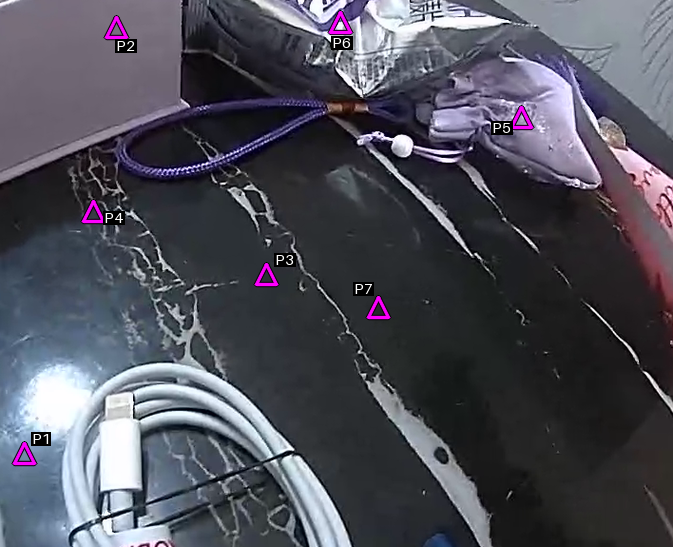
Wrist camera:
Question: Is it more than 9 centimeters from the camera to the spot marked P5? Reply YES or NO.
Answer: YES

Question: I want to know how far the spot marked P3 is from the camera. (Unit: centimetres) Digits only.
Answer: 15.9

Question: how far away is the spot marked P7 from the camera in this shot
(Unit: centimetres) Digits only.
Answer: 16.0

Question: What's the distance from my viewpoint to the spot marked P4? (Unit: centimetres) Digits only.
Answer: 16.0

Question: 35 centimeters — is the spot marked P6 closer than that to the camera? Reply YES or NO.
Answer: YES

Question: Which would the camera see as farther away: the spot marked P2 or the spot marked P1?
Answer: spot marked P2

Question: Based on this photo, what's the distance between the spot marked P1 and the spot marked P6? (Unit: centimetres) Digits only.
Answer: 16.8

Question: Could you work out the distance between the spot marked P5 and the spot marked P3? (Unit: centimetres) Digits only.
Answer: 11.1

